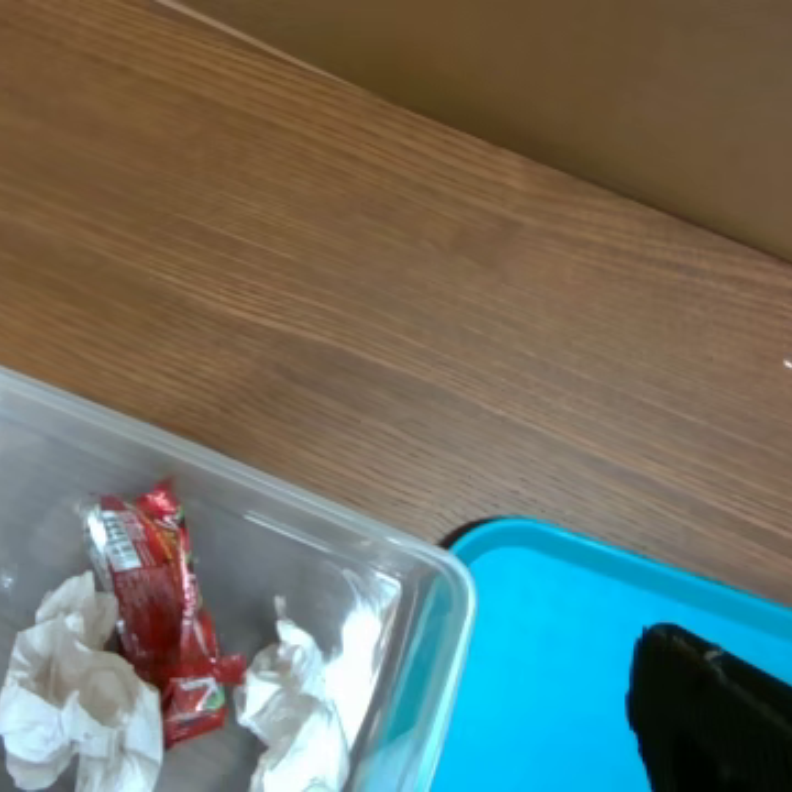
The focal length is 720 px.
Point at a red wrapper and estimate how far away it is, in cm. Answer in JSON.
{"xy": [137, 531], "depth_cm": 35.8}
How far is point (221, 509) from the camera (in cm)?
39.7
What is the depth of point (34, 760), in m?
0.308
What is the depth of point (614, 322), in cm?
43.4
